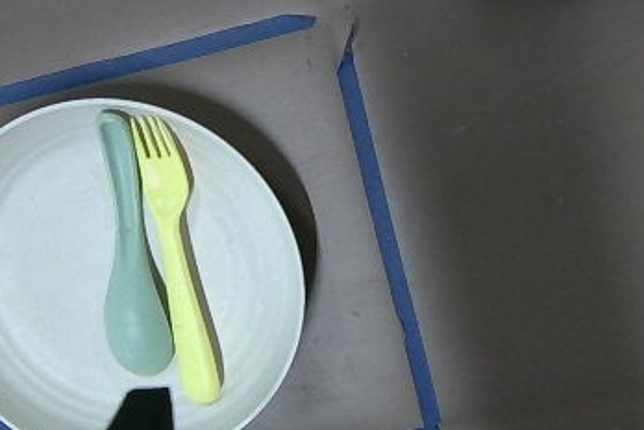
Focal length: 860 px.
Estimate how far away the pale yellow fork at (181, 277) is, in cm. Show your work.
True size ≈ 15.9 cm
Opposite edges: (153, 117), (204, 402)
Size in the image = √((204 - 153)² + (402 - 117)²) = 290 px
Depth = focal length · true size / size in the image = 860 · 15.9 / 290 = 47.2 cm
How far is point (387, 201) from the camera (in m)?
0.45
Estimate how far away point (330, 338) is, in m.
0.47
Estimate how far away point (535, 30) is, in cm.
43.2
